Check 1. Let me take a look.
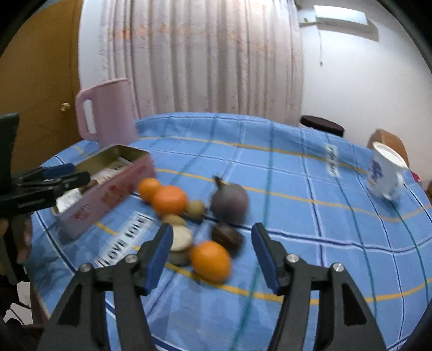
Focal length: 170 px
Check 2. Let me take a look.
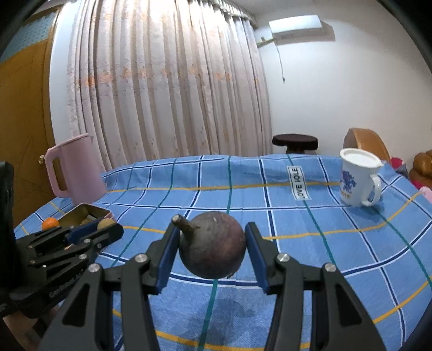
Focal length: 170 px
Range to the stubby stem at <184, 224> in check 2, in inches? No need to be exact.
4

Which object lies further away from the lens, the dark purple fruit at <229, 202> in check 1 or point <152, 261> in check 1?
dark purple fruit at <229, 202> in check 1

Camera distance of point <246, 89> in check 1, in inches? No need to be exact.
53

